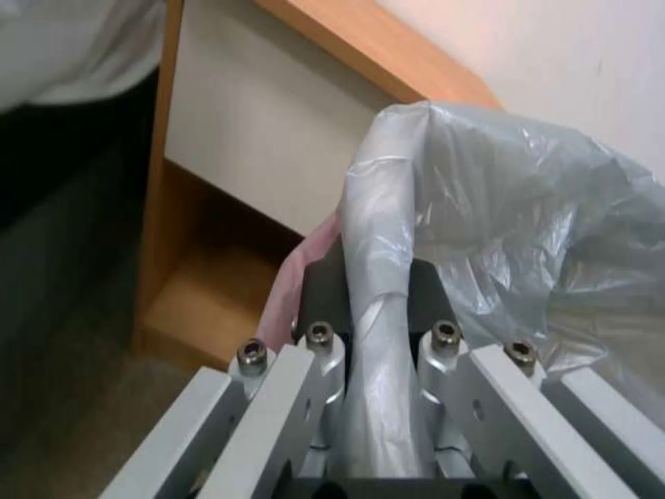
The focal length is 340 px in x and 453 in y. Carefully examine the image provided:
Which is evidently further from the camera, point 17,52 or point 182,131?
point 182,131

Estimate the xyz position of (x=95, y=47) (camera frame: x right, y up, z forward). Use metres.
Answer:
(-0.224, 0.144, 0.316)

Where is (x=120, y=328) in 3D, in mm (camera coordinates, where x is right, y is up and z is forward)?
(-328, -89, 520)

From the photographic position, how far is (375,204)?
0.115 m

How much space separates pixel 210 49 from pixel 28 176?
0.201m

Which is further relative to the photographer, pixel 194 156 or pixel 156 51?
pixel 156 51

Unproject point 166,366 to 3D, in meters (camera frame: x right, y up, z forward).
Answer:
(-0.254, -0.132, 0.514)

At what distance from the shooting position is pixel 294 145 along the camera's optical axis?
0.333 metres

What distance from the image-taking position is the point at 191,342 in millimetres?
495

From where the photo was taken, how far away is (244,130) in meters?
0.332

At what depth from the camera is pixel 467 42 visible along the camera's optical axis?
58.0cm

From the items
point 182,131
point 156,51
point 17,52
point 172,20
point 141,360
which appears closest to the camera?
point 17,52

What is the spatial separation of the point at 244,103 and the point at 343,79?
0.313 ft

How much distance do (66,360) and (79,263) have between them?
127 mm

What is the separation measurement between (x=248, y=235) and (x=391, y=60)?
44.4cm

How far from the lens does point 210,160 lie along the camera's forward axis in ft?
1.151

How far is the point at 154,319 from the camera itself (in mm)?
487

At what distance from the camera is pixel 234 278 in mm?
599

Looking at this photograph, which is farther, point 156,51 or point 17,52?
point 156,51

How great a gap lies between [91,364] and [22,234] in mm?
157

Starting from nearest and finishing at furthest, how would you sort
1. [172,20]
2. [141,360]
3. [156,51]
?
[172,20], [156,51], [141,360]

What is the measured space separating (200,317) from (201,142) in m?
0.252

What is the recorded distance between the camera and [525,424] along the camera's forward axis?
6.5 centimetres
